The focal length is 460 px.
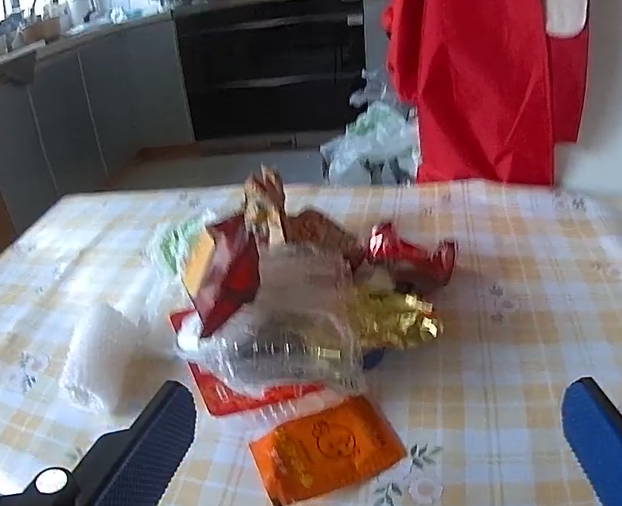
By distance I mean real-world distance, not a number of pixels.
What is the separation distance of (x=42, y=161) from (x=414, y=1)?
159.8 cm

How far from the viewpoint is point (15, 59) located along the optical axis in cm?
132.3

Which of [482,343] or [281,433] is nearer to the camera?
[281,433]

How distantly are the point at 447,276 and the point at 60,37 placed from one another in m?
2.34

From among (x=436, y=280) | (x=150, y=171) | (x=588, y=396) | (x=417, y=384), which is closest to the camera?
(x=588, y=396)

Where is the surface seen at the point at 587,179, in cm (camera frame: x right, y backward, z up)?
(44.7, -64.4, 12.4)

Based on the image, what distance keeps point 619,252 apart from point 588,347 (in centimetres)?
20.1

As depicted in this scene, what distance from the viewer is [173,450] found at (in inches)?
4.08

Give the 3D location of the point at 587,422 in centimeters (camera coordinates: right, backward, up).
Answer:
(6.5, -9.0, -4.1)

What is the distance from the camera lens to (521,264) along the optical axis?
1.727 feet

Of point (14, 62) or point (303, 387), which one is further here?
point (14, 62)

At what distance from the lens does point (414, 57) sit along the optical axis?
612mm

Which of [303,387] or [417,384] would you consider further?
[417,384]

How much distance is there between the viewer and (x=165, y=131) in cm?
229.9

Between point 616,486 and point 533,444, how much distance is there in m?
0.30

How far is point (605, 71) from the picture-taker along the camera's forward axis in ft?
1.78

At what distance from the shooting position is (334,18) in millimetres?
1848

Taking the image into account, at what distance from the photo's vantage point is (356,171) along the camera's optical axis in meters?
1.37

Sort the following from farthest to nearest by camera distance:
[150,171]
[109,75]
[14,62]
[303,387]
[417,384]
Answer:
[150,171], [109,75], [14,62], [417,384], [303,387]

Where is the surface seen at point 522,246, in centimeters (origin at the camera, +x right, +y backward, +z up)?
(27.5, -55.5, 0.9)

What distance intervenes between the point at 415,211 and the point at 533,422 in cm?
38.1

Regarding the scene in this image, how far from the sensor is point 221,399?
344 millimetres

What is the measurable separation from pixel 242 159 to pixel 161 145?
50.7 centimetres
